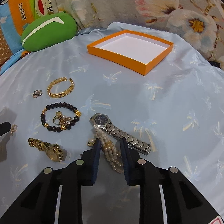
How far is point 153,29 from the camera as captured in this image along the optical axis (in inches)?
12.37

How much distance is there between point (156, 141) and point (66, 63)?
11.51 inches

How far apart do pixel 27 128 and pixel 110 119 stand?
0.480 ft

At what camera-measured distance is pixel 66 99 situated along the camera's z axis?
17.8 cm

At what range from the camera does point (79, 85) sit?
200 mm

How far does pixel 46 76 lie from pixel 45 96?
8.1cm

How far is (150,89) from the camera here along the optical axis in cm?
19.4

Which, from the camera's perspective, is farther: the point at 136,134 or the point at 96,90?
the point at 96,90

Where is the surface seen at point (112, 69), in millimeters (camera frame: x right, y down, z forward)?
(1, -98, 235)

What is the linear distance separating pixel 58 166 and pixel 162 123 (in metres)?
0.16

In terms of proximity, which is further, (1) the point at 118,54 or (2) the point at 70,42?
(2) the point at 70,42

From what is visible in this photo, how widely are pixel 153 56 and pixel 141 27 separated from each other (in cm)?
18.2

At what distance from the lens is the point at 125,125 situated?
0.15 metres

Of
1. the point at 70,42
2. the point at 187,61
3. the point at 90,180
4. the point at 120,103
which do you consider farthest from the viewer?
the point at 70,42

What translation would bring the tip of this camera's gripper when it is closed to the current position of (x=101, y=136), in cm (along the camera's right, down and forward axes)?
(-1.3, -1.1, 0.4)

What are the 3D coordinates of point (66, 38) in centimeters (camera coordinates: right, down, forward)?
(-24.2, -40.1, 44.0)

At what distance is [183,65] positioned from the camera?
24.5 centimetres

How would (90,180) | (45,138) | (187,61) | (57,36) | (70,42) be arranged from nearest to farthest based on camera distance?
(90,180) → (45,138) → (187,61) → (70,42) → (57,36)

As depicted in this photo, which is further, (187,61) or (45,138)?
(187,61)

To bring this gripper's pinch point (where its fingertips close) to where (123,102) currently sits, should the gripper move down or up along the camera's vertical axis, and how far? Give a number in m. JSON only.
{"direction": "up", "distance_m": 0.056}

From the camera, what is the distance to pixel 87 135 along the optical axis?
0.14 meters

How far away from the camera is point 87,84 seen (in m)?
0.20

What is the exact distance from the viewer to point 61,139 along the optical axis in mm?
133

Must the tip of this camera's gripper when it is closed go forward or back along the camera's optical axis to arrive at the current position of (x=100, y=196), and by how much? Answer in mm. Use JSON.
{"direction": "back", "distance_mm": 37}

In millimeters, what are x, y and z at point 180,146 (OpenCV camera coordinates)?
(100, 49, 126)

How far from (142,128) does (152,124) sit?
16 mm

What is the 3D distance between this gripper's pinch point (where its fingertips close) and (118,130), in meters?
0.02
